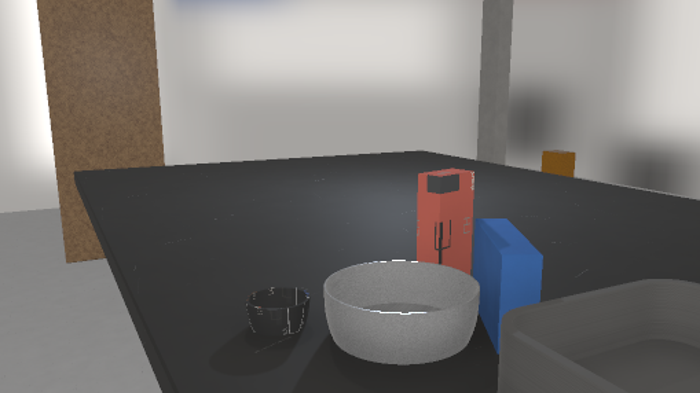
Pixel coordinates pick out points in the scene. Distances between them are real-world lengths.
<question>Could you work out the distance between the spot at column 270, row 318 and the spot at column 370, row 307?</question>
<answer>9.6 cm</answer>
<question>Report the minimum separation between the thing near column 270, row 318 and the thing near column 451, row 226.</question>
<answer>11.3 cm</answer>
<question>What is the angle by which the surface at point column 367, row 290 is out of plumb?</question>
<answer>10 deg</answer>
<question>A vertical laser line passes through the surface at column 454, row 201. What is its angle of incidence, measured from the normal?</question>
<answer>90 deg</answer>
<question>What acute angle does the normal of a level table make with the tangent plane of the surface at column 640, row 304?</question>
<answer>0 deg</answer>
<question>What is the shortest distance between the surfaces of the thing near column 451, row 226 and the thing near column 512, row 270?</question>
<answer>2.0 cm</answer>
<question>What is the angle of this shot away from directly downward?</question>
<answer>79 deg</answer>
